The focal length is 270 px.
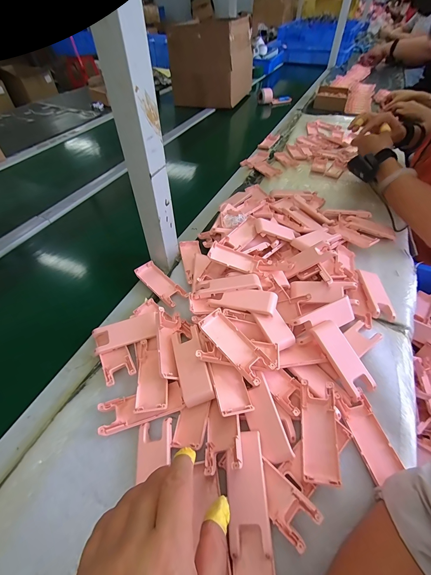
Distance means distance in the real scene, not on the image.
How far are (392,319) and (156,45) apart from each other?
6.345 feet

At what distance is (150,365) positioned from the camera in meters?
0.360

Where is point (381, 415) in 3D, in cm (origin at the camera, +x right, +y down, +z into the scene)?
(20.5, 15.8, 32.9)

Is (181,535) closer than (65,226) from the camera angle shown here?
Yes

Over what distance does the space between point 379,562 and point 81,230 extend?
1395mm

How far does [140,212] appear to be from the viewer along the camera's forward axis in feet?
1.389

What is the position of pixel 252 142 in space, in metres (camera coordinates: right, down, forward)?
(0.181, -0.717, 1.315)

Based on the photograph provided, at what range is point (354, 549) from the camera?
0.758 ft

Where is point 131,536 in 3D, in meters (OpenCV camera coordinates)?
(-0.048, 0.141, 0.151)

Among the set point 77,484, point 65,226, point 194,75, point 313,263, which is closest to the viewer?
point 77,484

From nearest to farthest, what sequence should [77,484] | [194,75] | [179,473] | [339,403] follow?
[179,473]
[77,484]
[339,403]
[194,75]

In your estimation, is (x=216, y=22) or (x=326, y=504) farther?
(x=216, y=22)

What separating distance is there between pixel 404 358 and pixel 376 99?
4.283ft

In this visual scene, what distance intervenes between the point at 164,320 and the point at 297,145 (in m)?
0.772

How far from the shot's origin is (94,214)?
1283mm

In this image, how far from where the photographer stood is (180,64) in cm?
107.9

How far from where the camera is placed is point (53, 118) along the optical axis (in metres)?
1.134

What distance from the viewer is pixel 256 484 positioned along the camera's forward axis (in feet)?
0.874

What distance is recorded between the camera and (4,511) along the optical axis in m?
0.267

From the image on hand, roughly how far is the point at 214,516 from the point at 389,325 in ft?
1.233

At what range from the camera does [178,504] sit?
0.530ft

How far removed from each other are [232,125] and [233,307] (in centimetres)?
113.7

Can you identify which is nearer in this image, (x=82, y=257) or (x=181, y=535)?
(x=181, y=535)
